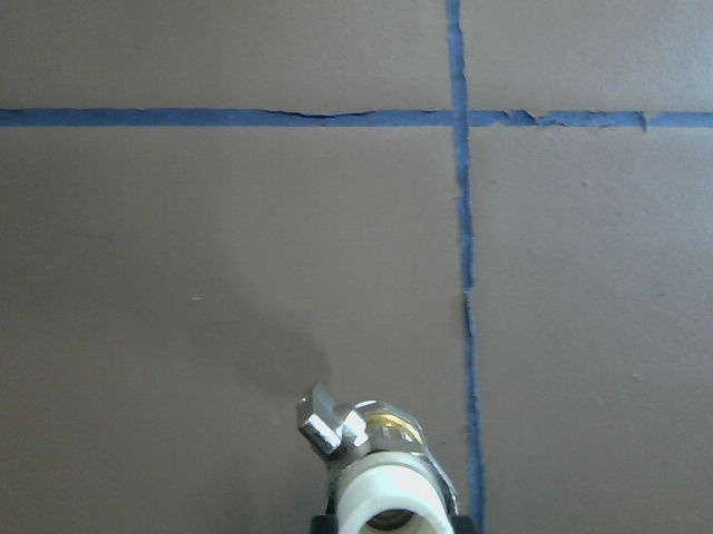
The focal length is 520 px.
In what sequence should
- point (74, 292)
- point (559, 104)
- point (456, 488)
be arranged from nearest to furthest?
point (74, 292), point (456, 488), point (559, 104)

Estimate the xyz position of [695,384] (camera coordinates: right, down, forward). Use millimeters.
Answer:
(217, 73, 331)

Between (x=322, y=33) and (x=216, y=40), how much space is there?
0.199 ft

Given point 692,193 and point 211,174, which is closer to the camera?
point 211,174

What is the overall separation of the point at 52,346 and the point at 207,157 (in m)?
0.13

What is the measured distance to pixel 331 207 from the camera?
298 mm

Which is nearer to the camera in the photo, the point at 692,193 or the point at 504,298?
the point at 504,298

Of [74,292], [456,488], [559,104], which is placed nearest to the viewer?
[74,292]

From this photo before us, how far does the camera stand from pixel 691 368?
33.1 centimetres

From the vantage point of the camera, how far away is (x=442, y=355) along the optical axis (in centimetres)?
30.4

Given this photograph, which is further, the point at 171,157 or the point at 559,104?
the point at 559,104

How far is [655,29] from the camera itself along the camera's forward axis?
340 millimetres

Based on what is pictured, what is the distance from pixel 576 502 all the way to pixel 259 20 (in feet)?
1.12

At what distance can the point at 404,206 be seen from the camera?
30.6 centimetres

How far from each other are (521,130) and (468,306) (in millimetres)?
114

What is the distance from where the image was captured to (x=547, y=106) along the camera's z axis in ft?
1.06

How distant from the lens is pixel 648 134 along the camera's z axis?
33.5 cm

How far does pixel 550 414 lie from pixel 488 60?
220 millimetres

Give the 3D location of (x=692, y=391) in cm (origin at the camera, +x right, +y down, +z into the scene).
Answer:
(21.5, 7.8, 33.0)

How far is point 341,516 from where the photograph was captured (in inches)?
6.95

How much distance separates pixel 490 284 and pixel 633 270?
0.316 ft

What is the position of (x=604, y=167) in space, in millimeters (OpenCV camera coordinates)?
(157, -65, 328)

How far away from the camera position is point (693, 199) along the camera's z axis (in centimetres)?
33.8
